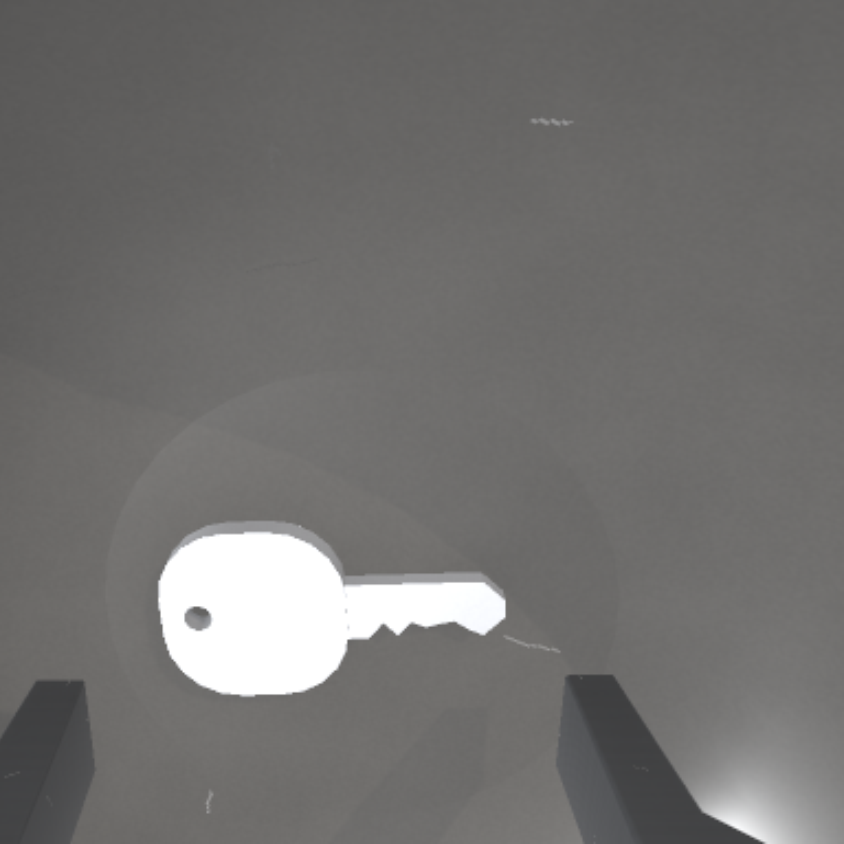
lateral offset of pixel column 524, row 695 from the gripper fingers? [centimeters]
right: 2.9 centimeters
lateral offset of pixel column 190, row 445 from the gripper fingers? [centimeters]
left: 1.8 centimeters
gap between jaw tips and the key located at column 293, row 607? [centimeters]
about 1.7 centimeters
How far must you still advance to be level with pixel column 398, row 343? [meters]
about 0.017 meters
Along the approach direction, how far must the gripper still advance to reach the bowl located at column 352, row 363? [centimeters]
about 1.7 centimeters
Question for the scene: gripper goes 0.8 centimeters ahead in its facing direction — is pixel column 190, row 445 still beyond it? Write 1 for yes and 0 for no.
1
